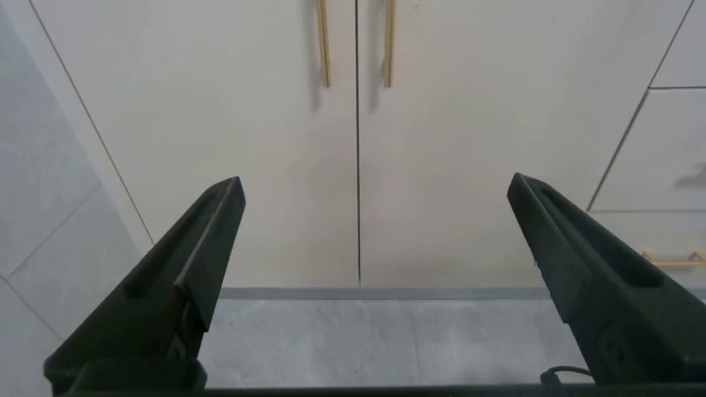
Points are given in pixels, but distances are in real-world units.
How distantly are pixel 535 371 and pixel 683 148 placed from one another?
19.19 inches

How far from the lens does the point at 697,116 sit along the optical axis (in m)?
0.511

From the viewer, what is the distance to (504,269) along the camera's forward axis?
28.56 inches

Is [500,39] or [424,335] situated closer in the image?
[500,39]

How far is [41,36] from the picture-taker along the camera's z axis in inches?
18.21

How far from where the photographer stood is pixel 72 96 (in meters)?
0.513

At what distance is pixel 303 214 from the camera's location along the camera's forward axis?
64.1 cm

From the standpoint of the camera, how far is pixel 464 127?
52.9cm

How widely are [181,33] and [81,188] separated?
0.994 feet

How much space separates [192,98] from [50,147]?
0.216 m

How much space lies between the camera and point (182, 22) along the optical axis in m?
0.445

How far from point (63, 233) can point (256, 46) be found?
0.402m

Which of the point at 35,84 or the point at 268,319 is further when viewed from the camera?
the point at 268,319

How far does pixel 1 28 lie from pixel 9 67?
0.046m

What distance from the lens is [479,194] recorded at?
606 mm

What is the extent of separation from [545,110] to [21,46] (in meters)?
0.715

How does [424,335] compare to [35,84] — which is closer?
[35,84]

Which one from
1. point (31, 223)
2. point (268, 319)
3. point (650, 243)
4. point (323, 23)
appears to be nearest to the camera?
point (323, 23)

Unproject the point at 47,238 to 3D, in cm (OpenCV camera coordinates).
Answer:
(-43.5, 5.0, 50.7)

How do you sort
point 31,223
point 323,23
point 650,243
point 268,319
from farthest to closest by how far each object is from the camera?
1. point 268,319
2. point 650,243
3. point 31,223
4. point 323,23

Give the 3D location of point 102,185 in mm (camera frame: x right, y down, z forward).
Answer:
(-422, -30, 599)

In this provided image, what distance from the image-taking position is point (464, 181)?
591 millimetres

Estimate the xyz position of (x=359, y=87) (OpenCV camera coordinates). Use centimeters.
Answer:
(0.9, -16.0, 49.4)
